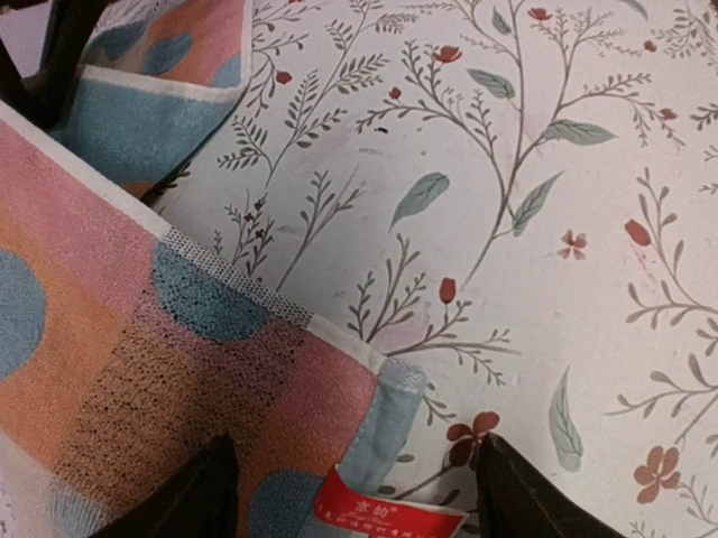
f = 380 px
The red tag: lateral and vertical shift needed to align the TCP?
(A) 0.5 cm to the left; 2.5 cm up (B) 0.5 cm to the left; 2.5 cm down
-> (B) 0.5 cm to the left; 2.5 cm down
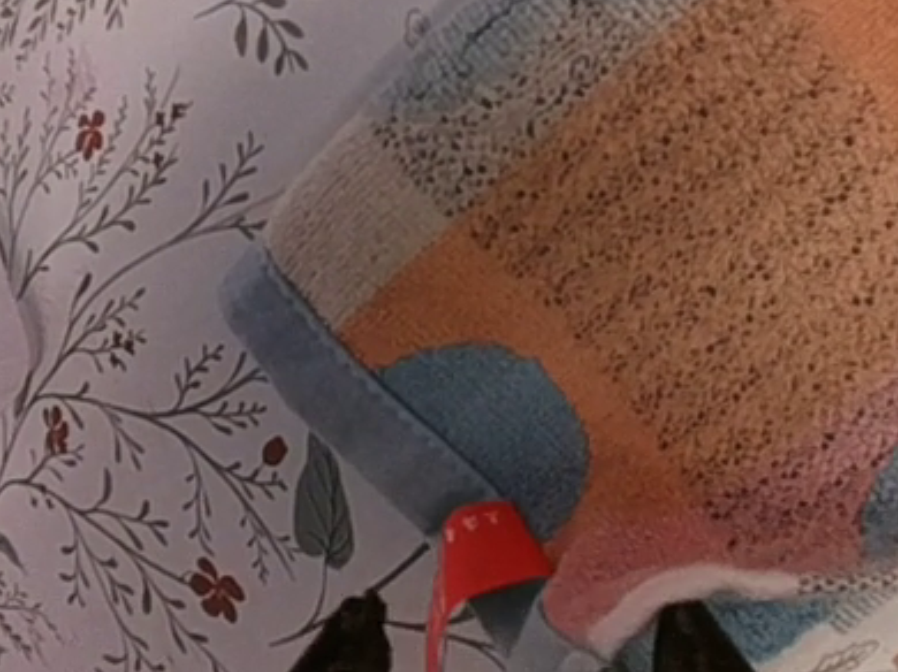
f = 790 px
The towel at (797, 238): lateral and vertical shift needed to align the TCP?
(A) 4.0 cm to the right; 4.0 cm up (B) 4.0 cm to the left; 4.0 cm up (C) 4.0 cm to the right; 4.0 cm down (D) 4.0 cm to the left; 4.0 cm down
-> (A) 4.0 cm to the right; 4.0 cm up
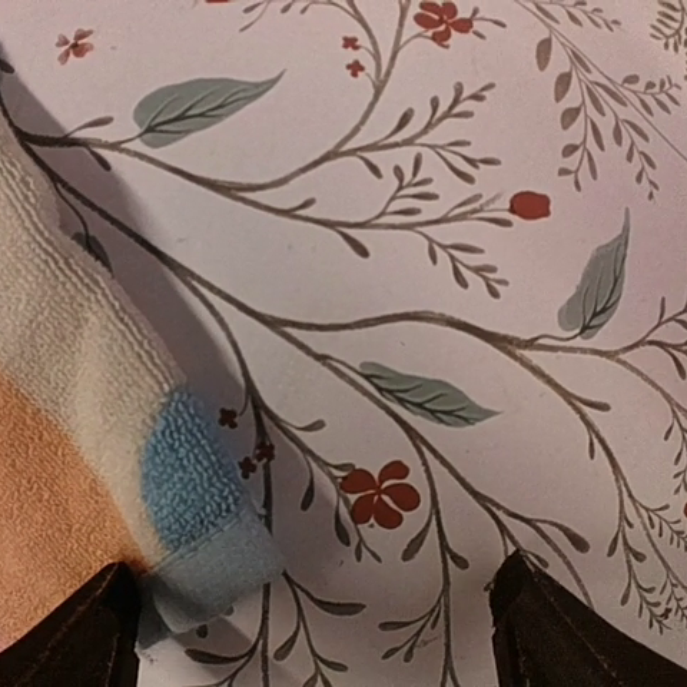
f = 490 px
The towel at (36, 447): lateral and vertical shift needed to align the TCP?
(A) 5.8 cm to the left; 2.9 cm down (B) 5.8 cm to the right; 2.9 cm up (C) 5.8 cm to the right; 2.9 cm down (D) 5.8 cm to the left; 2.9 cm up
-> (D) 5.8 cm to the left; 2.9 cm up
